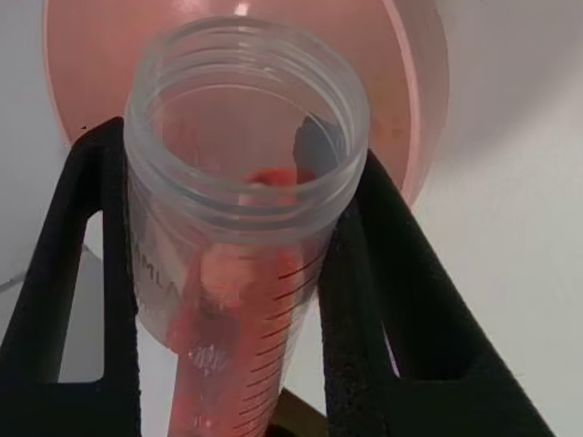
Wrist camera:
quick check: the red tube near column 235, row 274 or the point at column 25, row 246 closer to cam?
the red tube near column 235, row 274
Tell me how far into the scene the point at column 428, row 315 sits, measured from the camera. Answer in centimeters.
9.4 cm
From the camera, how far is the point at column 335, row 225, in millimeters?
108 mm
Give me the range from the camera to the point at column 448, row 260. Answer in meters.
0.315 m
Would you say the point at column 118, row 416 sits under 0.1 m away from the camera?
yes
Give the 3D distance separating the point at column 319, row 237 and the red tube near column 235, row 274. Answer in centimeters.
1.3 cm
